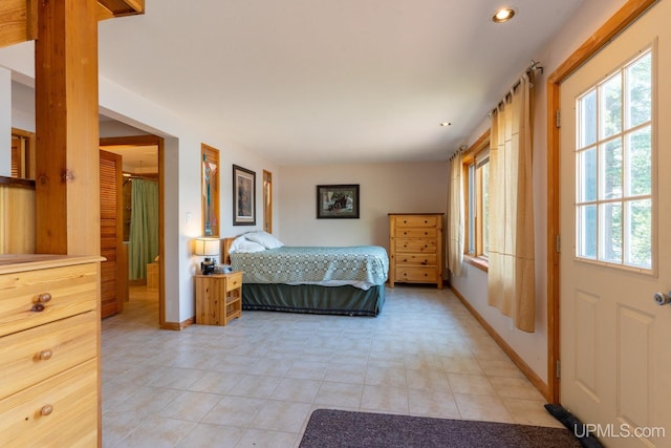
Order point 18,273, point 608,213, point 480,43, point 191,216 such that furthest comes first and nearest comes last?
point 191,216
point 480,43
point 608,213
point 18,273

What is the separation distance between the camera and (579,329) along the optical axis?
175 centimetres

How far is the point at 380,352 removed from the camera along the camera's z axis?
2.86 m

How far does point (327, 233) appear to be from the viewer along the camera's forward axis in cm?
651

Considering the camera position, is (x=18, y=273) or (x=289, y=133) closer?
(x=18, y=273)

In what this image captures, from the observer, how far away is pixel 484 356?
2.74 meters

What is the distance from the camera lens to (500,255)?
2596mm

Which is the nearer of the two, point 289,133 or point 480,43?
point 480,43

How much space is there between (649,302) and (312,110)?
2.91 metres

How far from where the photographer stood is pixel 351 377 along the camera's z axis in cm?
238

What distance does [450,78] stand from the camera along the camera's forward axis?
8.35 feet

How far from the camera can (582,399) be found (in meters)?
1.74

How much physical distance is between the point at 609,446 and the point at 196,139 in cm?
424

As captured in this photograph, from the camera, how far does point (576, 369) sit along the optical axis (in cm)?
179

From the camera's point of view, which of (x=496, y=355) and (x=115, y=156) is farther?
(x=115, y=156)

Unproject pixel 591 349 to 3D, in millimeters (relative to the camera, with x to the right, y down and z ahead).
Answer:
(1333, 654, 1654)

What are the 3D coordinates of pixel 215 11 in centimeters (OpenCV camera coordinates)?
(-66, -117, 175)

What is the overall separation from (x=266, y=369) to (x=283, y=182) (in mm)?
4674

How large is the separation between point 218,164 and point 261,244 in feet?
4.34

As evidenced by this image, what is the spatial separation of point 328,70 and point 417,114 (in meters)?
1.38

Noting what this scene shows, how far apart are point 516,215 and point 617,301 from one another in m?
0.89

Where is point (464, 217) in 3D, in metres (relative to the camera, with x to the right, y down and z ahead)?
(1.91, -0.09, 4.69)

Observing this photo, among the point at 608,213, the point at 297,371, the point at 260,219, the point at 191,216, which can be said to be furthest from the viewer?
the point at 260,219
